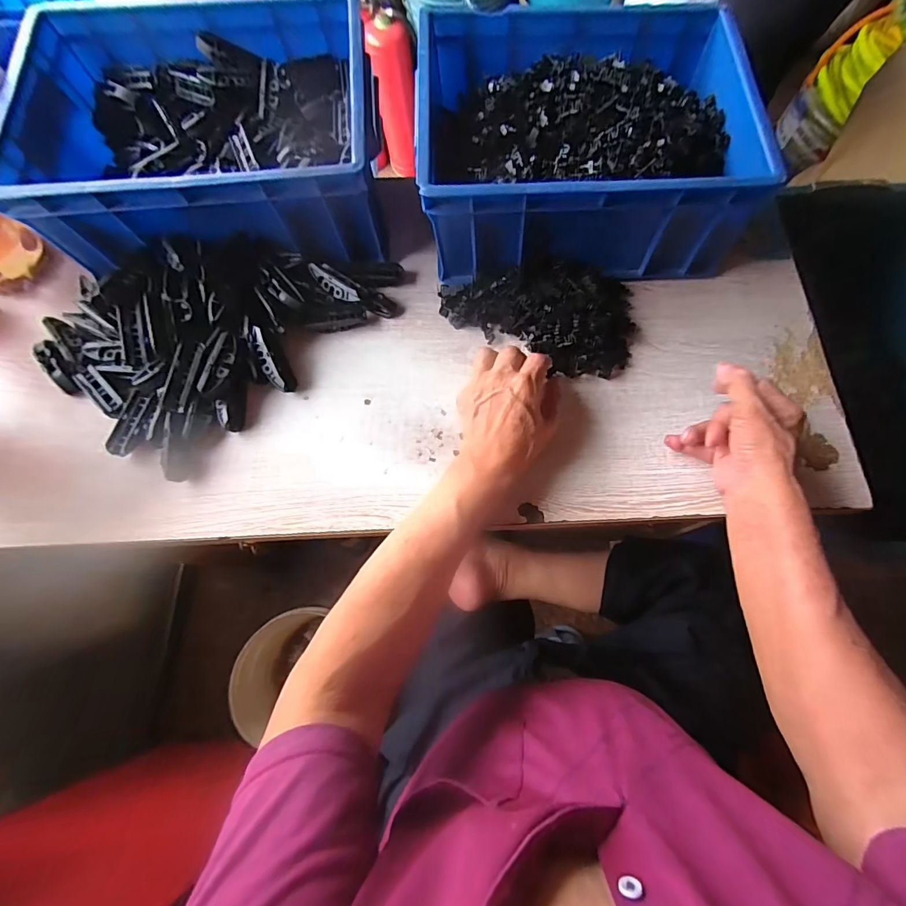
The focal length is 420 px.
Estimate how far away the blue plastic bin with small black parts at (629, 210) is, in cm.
47.5
